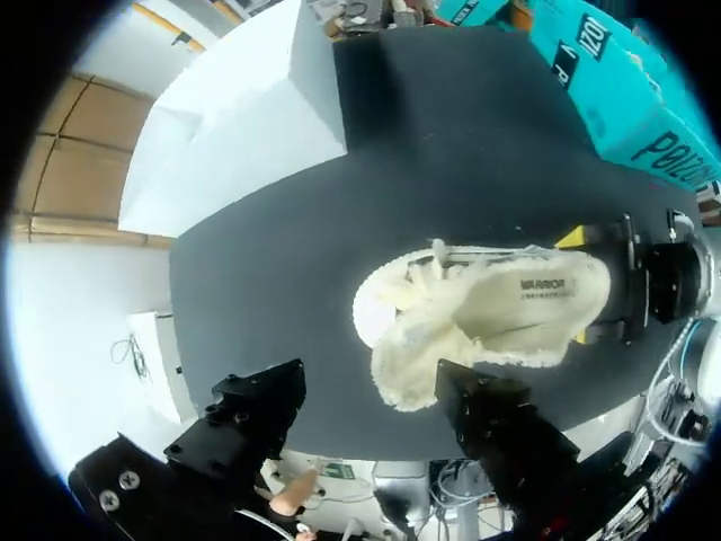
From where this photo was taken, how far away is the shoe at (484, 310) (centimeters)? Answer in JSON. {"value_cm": 20.1}
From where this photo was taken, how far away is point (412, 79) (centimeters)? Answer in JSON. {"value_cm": 23.5}
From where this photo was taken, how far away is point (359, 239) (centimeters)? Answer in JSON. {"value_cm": 25.4}
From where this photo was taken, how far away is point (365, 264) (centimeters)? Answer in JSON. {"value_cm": 25.3}
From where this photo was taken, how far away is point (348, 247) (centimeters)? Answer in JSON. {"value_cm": 25.7}
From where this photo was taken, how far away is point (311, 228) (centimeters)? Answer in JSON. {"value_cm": 26.7}
